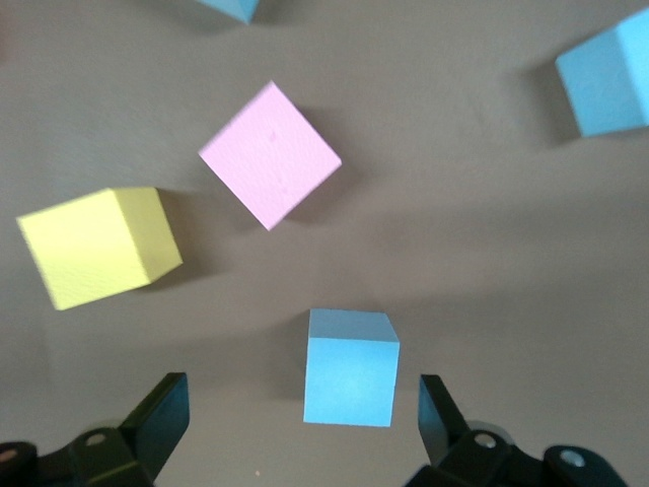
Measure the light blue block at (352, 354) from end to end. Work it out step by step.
True size ≈ 7.9 cm
Edge pixels: (348, 425), (355, 311)
Size in pixels = sqrt((355 - 348)^2 + (425 - 311)^2) = 114 px
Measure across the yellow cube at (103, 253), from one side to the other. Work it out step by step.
True size ≈ 6.0 cm
Edge pixels: (85, 195), (116, 292)
Size in pixels = sqrt((116 - 85)^2 + (292 - 195)^2) = 102 px
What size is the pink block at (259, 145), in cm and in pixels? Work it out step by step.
True size ≈ 6.0 cm
Edge pixels: (234, 117), (305, 195)
Size in pixels = sqrt((305 - 234)^2 + (195 - 117)^2) = 105 px
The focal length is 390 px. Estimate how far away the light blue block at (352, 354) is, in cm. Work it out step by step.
Distance from the camera = focal length * true size / size in pixels = 390 * 7.9 / 114 = 27.0 cm
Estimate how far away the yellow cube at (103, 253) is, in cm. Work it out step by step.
Distance from the camera = focal length * true size / size in pixels = 390 * 6.0 / 102 = 22.9 cm
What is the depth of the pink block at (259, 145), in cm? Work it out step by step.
Distance from the camera = focal length * true size / size in pixels = 390 * 6.0 / 105 = 22.3 cm
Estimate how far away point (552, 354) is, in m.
0.315
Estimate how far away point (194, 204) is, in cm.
29.3
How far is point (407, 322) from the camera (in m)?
0.312
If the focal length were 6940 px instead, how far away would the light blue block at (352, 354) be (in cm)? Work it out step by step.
Distance from the camera = focal length * true size / size in pixels = 6940 * 7.9 / 114 = 480.9 cm
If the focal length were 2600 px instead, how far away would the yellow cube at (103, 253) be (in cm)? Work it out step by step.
Distance from the camera = focal length * true size / size in pixels = 2600 * 6.0 / 102 = 152.9 cm
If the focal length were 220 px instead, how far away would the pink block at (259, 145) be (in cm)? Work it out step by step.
Distance from the camera = focal length * true size / size in pixels = 220 * 6.0 / 105 = 12.6 cm
